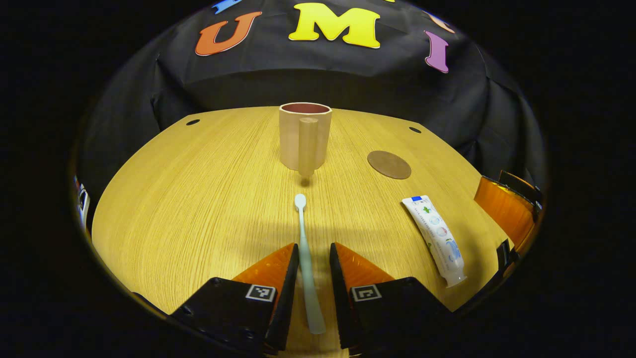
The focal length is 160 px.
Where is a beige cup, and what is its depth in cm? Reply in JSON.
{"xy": [303, 117], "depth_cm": 17.4}
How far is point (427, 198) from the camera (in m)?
0.196
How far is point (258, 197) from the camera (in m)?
0.193
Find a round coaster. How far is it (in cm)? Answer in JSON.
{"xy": [387, 163], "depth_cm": 27.5}
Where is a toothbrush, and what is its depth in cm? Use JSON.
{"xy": [308, 277], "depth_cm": 11.8}
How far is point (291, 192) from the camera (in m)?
0.204
